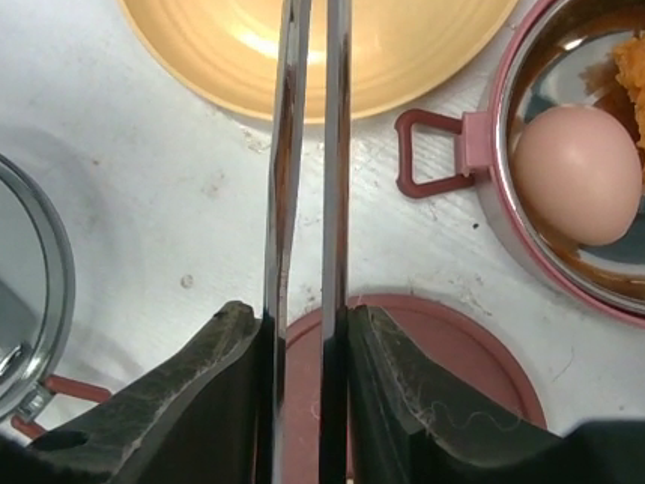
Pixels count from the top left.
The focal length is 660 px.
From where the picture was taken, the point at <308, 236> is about 31.5 cm away.
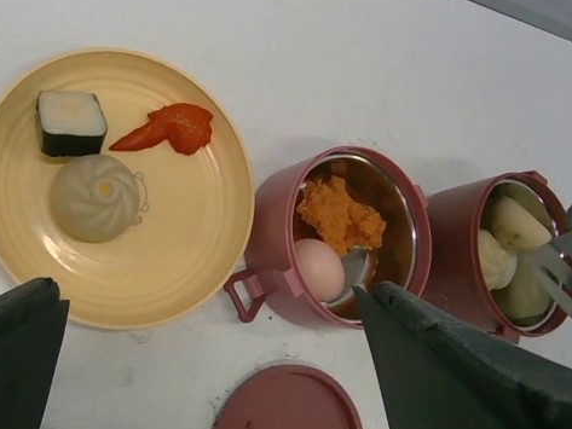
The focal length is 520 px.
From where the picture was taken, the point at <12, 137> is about 33.2 cm away.
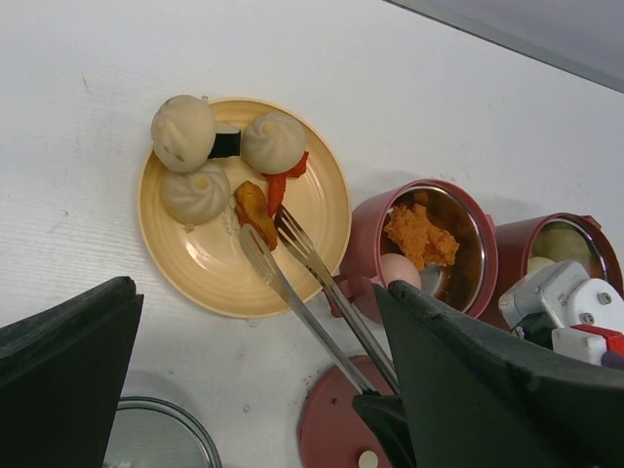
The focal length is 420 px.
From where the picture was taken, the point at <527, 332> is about 19.7 cm away.
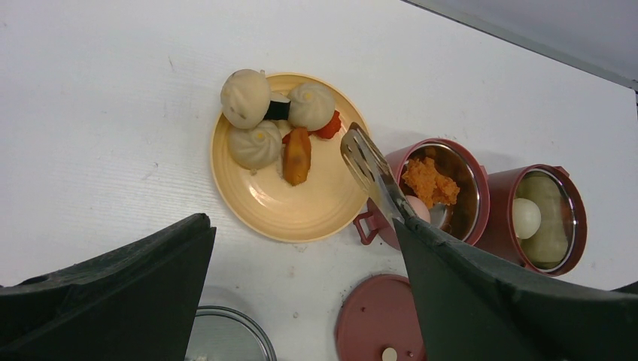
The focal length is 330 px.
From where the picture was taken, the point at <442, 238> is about 10.8 cm away.
